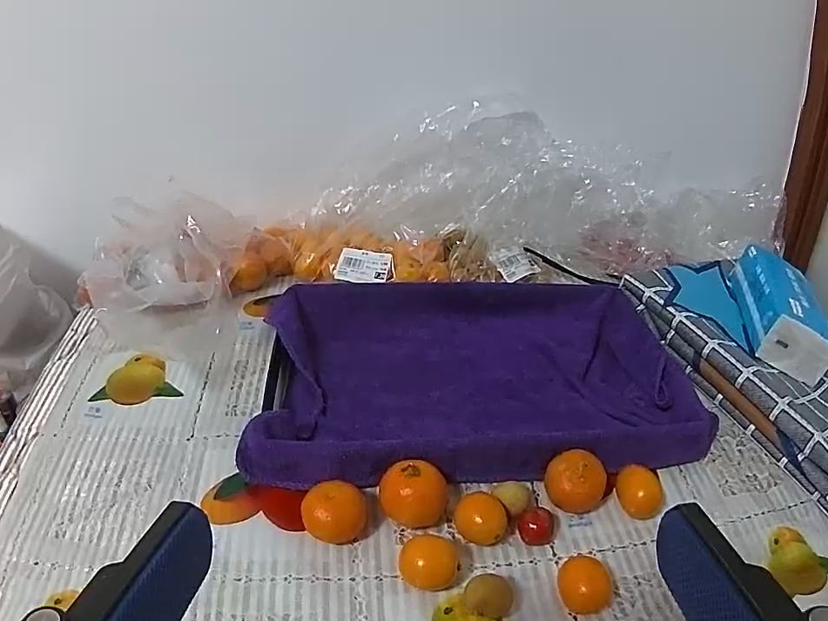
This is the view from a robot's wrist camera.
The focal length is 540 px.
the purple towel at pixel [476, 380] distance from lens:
44 centimeters.
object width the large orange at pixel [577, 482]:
4 centimeters.
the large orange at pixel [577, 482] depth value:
33 centimeters.
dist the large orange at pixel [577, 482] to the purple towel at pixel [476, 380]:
14 centimeters.
